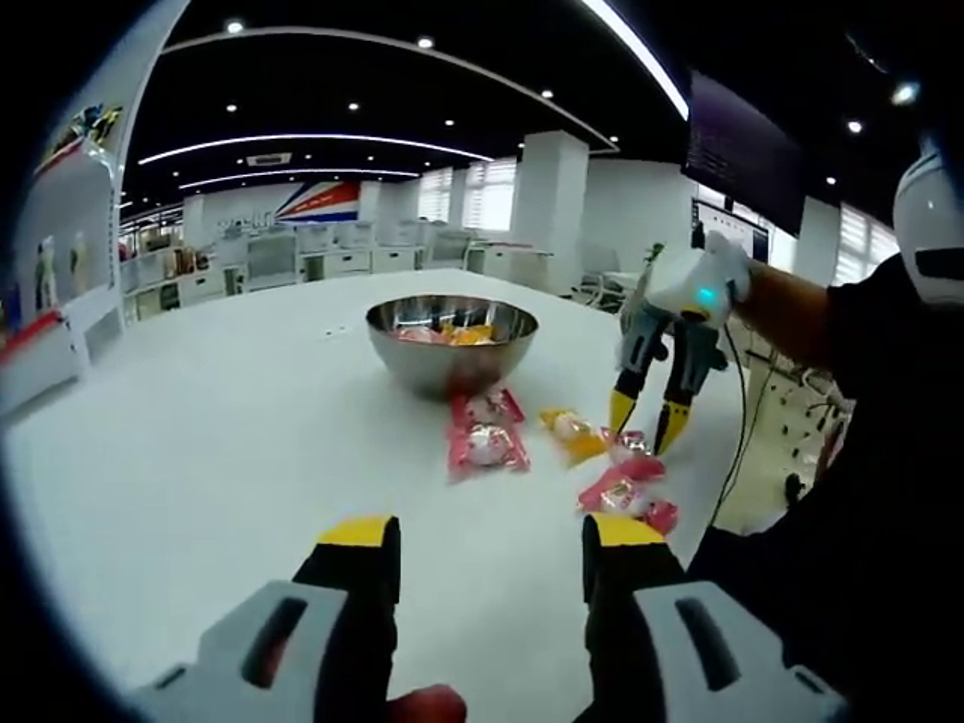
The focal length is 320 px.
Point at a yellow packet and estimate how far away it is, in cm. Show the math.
Location: (574, 433)
Endpoints: (557, 441), (588, 422)
Size in pixels = sqrt((588 - 557)^2 + (441 - 422)^2) = 36 px
Actual size: about 3.6 cm
Depth = focal length * actual size / size in pixels = 320 * 3.6 / 36 = 32.0 cm
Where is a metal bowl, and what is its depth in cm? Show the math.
Location: (433, 369)
Endpoints: (375, 346), (527, 346)
Size in pixels = 527 - 375 = 152 px
Actual size: about 15.4 cm
Depth = focal length * actual size / size in pixels = 320 * 15.4 / 152 = 32.4 cm
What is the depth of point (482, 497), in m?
0.23
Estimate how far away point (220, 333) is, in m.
0.48
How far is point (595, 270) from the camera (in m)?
3.21
